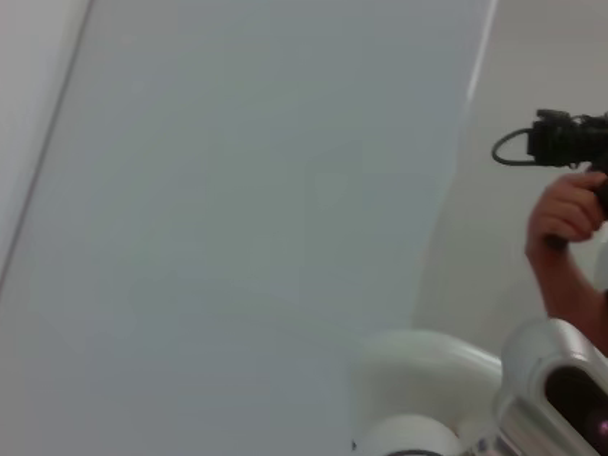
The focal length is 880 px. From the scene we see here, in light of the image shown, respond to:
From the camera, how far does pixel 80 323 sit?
0.780 metres

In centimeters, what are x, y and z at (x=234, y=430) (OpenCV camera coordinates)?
(-6.0, 17.7, 76.2)

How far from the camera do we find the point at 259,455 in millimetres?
759

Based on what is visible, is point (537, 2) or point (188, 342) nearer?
point (188, 342)

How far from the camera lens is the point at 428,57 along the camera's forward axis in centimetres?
78.9

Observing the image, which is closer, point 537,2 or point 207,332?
point 207,332

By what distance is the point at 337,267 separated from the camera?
2.536 ft

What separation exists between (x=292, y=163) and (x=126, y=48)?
0.191 meters

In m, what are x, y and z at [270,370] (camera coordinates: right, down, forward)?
(-0.029, 0.125, 0.766)

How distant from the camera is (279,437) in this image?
2.493ft

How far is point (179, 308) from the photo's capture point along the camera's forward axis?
2.547 ft

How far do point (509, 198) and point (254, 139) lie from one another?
746mm

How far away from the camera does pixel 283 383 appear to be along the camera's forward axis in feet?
2.508

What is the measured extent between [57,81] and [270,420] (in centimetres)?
37.0

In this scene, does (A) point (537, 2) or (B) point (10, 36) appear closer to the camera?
(B) point (10, 36)

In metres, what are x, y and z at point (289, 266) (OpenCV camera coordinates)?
(-0.013, 0.034, 0.775)

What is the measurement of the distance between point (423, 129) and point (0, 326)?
417 millimetres

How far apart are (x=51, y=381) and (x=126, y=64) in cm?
29.8

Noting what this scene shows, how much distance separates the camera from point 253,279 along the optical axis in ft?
2.545

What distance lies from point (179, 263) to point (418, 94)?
25.9 centimetres

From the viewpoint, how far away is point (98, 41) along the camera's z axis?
81.6 centimetres
